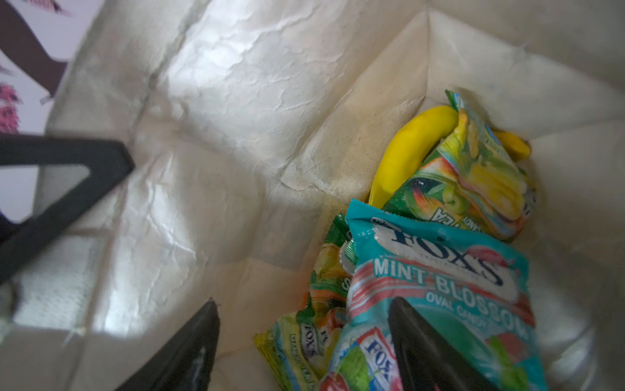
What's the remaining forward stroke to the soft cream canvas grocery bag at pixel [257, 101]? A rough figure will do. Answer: roughly 0.08 metres
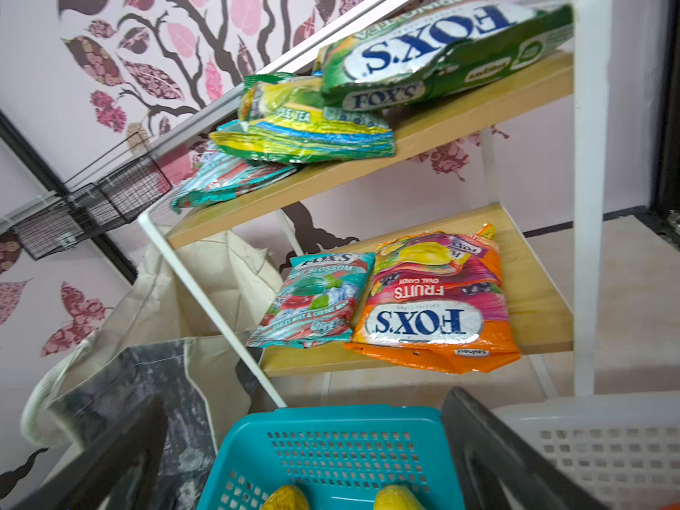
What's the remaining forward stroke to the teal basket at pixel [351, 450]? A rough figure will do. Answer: roughly 0.11 metres
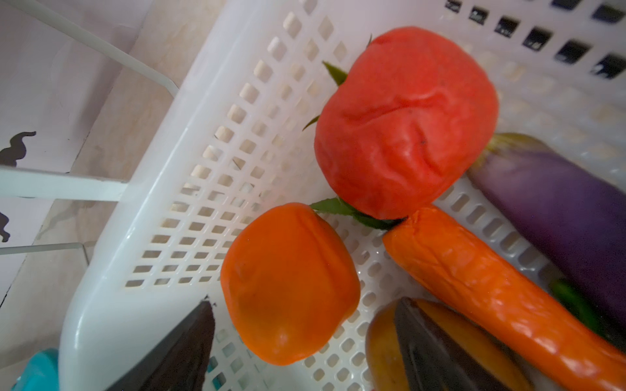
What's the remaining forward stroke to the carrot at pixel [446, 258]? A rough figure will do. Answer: roughly 0.01 metres
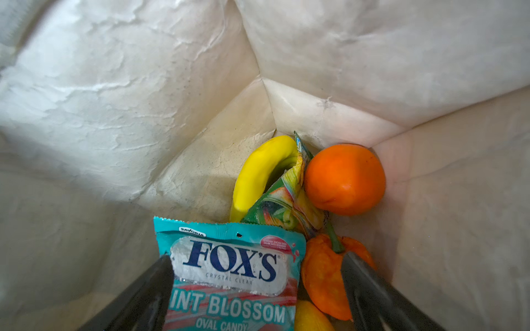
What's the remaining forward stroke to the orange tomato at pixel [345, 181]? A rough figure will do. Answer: roughly 0.09 metres
